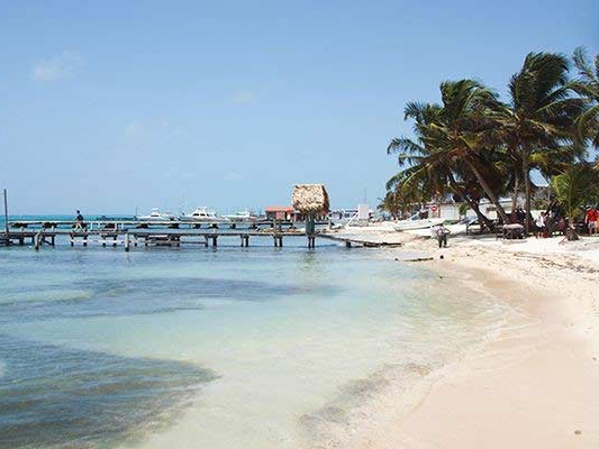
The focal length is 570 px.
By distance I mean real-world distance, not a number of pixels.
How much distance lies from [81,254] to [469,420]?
2924 centimetres

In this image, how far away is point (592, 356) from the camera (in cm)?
658

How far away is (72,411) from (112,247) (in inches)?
1273

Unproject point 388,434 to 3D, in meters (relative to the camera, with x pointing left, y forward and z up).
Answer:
(-0.71, 4.55, -1.68)

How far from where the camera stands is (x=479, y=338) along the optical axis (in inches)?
325

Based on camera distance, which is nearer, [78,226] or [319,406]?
[319,406]

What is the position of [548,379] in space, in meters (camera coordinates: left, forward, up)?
(-2.54, 5.83, -1.58)

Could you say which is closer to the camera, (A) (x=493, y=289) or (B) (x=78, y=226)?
(A) (x=493, y=289)

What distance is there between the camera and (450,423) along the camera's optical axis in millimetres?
4695

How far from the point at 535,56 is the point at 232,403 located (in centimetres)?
2331

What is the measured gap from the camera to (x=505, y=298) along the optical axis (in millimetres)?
12348

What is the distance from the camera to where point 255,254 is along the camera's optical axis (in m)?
30.1

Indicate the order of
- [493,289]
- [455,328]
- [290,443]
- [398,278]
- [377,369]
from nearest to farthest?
[290,443], [377,369], [455,328], [493,289], [398,278]

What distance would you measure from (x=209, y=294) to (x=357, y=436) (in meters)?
10.2

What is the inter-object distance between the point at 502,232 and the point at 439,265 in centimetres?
766

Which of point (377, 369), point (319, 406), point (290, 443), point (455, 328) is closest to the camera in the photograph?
point (290, 443)

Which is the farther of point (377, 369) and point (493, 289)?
point (493, 289)

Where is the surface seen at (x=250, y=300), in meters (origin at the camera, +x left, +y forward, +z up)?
(1.15, 13.23, -1.76)

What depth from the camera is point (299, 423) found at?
198 inches

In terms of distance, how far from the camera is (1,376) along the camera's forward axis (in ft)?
22.1

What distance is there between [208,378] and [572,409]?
3774 millimetres

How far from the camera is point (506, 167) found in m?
29.3

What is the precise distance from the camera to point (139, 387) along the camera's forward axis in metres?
6.20
